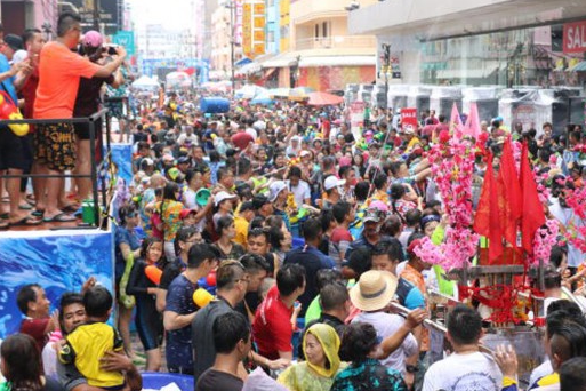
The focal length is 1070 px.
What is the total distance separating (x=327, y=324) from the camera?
629cm

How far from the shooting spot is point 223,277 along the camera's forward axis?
6790mm

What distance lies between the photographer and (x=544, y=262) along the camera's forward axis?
708cm

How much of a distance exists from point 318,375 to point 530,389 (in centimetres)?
111

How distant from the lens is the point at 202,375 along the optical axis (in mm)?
5480

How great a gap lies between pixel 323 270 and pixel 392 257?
2.06ft

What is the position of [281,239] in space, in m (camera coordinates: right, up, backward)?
(-0.11, -0.40, -9.82)

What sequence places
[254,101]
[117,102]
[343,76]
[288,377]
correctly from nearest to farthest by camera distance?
[288,377], [117,102], [254,101], [343,76]

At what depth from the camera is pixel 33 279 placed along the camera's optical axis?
810cm

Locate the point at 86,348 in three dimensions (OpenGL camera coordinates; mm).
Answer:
(-1112, -820, -5723)

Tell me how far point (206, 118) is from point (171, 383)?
32.3 m

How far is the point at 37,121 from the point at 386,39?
40.2 metres

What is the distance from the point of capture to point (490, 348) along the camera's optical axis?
6.45 m

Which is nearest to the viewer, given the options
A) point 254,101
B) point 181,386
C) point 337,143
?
point 181,386

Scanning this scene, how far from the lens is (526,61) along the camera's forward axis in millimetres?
32262

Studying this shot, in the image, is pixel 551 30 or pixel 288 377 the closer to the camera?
pixel 288 377

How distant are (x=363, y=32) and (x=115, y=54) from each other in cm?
3726

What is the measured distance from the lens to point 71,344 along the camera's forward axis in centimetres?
574

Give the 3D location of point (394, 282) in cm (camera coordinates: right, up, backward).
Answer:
(65, -56, -685)

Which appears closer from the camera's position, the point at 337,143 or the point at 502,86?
the point at 337,143

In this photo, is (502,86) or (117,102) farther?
(502,86)

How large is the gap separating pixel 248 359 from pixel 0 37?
356cm

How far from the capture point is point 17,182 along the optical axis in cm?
902
